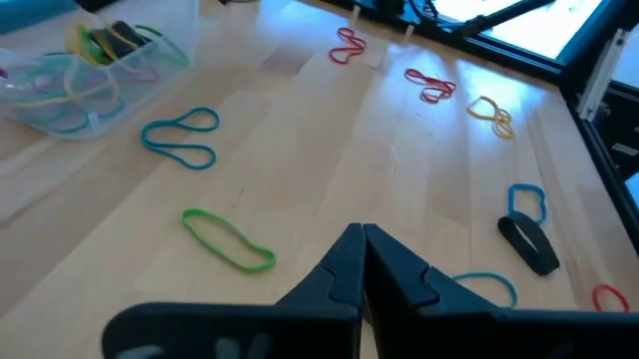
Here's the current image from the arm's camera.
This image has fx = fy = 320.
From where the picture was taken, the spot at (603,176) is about 425 mm away.
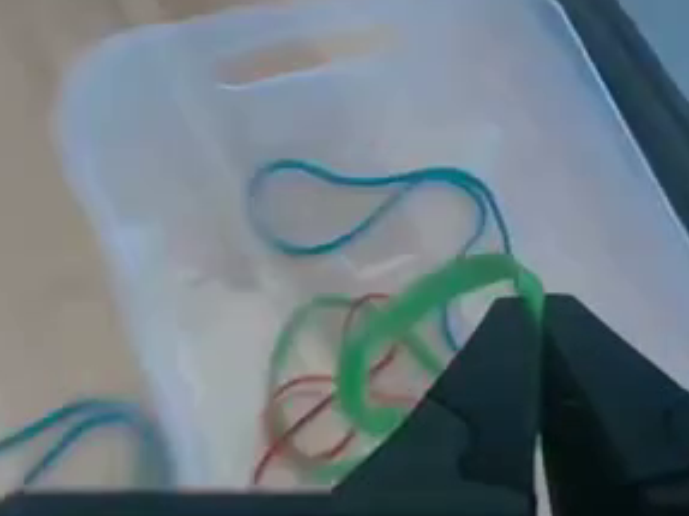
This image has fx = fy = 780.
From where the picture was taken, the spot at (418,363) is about 255 mm away.
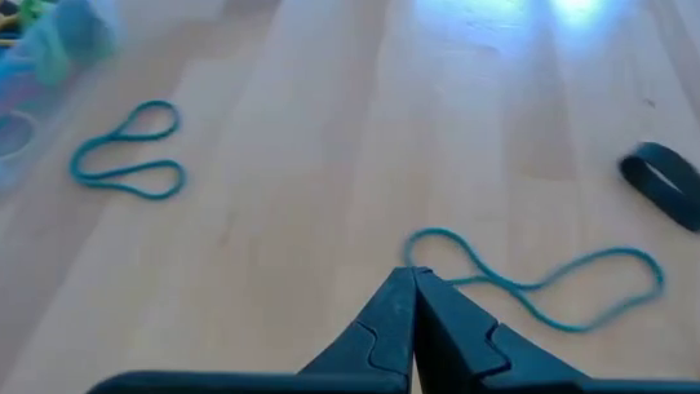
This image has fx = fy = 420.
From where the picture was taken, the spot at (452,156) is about 272 mm away.
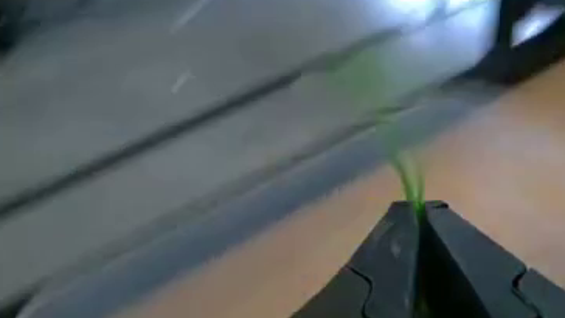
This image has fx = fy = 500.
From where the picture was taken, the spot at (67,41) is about 2399 mm away.
